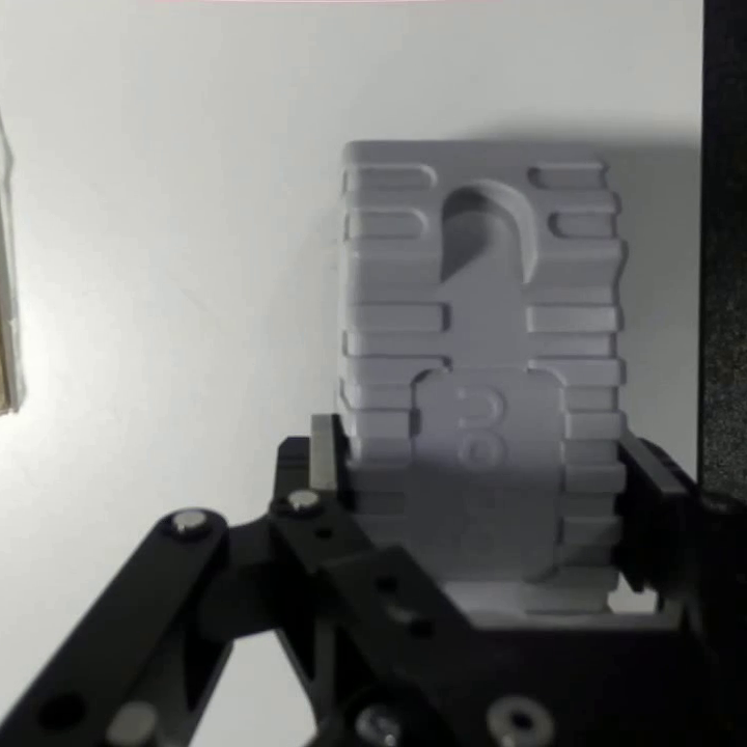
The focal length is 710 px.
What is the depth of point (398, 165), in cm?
14.2
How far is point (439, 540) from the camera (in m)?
0.142
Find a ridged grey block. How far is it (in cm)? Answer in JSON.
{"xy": [482, 247], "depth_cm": 14.1}
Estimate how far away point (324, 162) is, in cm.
19.0
